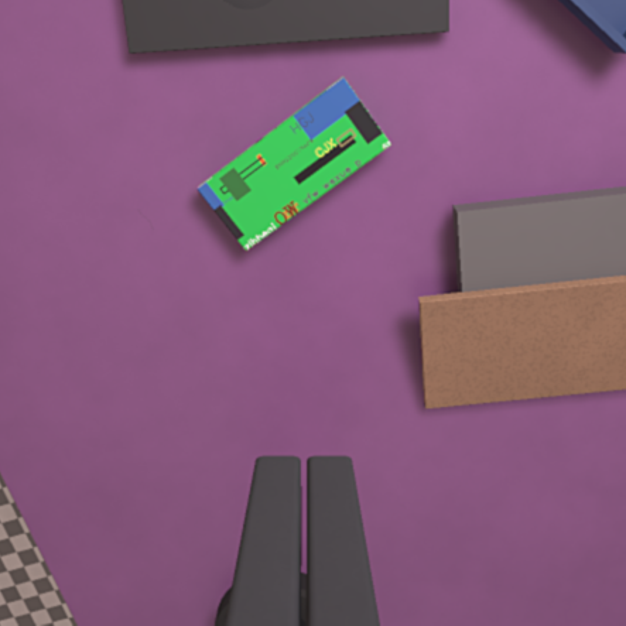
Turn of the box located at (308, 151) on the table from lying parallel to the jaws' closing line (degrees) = 37
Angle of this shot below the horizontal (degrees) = 70
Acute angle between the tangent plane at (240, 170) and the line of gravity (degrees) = 89
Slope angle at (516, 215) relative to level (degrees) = 0
